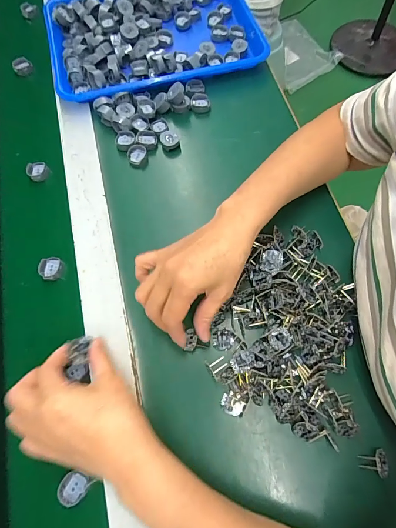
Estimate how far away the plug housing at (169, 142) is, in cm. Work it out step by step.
Opposite edges: (168, 130), (168, 151)
Real span ≈ 3.2 cm
Span in pixels = 151 - 130 = 21 px
Focal length ≈ 330 px
Depth = focal length × real span / span in pixels = 330 × 3.2 / 21 = 50.3 cm
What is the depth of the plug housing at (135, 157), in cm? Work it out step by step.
Opposite edges: (137, 144), (137, 168)
Real span ≈ 3.4 cm
Span in pixels = 168 - 144 = 24 px
Depth = focal length × real span / span in pixels = 330 × 3.4 / 24 = 46.8 cm
